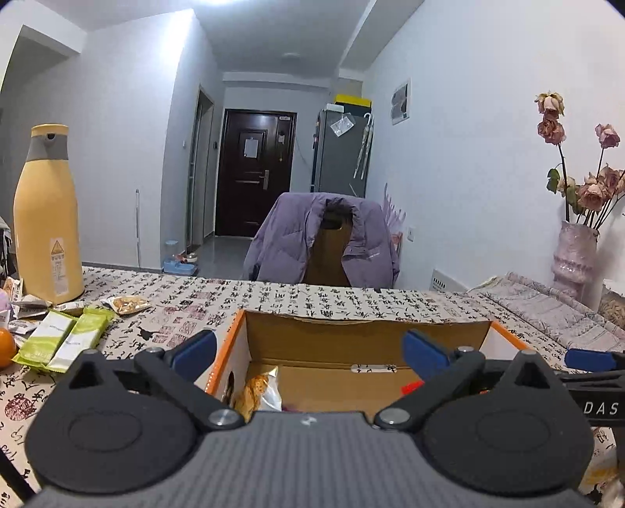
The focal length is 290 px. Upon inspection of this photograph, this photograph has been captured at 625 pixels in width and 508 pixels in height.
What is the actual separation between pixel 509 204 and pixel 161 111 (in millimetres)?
2700

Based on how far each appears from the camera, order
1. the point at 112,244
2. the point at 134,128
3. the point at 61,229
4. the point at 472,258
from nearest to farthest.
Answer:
the point at 61,229 → the point at 472,258 → the point at 134,128 → the point at 112,244

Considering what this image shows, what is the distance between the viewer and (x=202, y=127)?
11.517 feet

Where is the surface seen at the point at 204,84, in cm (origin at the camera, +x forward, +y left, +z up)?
(299.6, 131.4, 220.0)

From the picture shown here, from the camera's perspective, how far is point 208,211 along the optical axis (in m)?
4.212

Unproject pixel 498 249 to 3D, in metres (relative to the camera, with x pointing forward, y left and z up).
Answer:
(1.030, -0.780, 0.046)

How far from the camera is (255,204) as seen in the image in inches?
180.85

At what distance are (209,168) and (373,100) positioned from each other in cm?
250.0

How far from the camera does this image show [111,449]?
0.038 metres

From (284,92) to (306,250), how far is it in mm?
4024

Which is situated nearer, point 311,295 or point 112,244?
point 311,295

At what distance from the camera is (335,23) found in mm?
2284

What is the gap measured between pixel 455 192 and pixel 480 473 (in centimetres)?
157.2

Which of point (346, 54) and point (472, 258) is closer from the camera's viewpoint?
point (472, 258)

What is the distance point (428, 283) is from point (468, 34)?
4.858 feet

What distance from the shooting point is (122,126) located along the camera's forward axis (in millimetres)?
2110

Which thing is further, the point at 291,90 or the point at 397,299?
the point at 291,90

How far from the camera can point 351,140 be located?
9.410 feet

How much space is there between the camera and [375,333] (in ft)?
1.073

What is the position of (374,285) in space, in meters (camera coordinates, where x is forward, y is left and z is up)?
(1.170, -0.263, -0.101)

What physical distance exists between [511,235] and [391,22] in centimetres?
222.1

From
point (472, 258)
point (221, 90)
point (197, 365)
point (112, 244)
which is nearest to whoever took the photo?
point (197, 365)

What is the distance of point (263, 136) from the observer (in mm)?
4345
